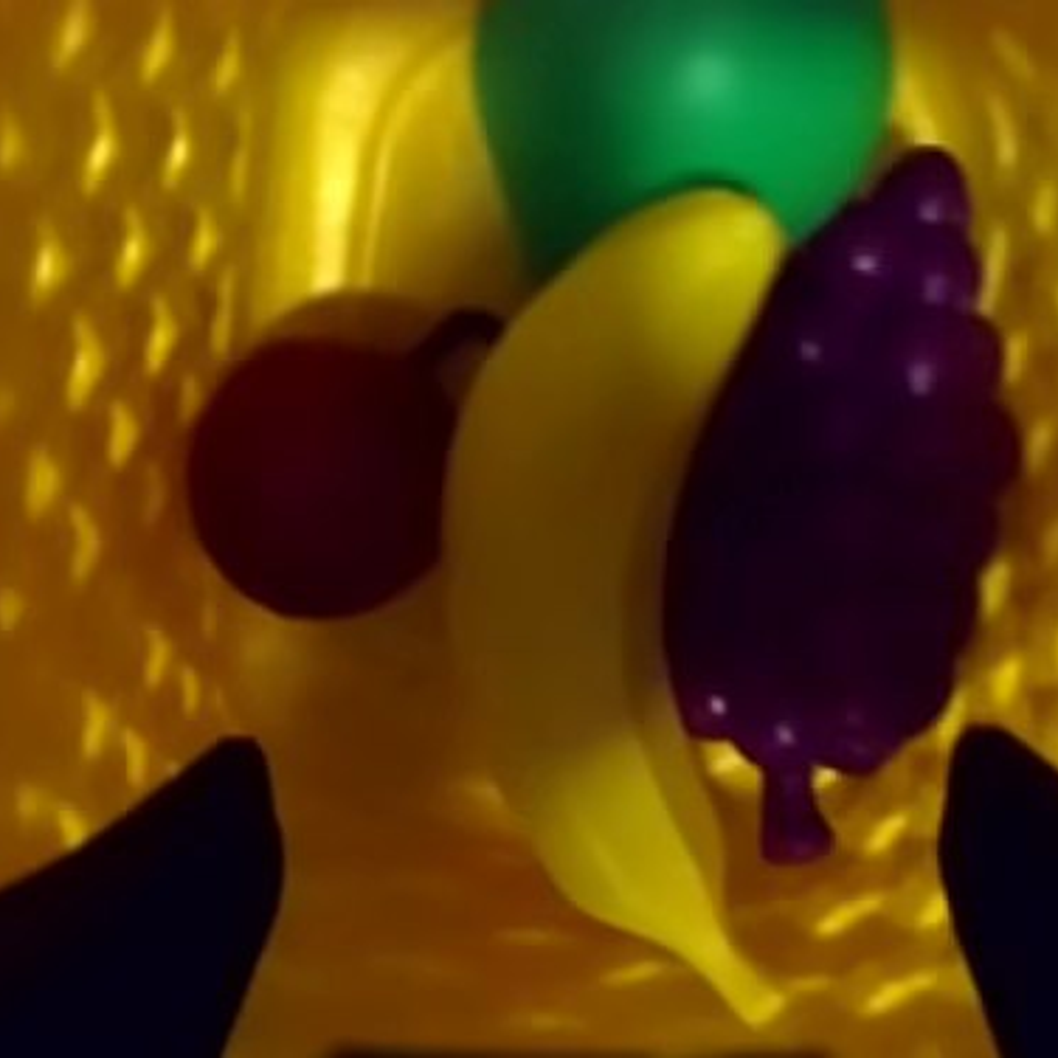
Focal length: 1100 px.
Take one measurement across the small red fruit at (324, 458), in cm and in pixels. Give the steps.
Real size ≈ 4.6 cm
Endpoints: (281, 615), (357, 341)
Apparent size = √((357 - 281)² + (615 - 341)²) = 284 px
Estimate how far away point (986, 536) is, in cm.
17.0
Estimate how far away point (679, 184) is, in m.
0.134
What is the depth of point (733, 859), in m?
0.206
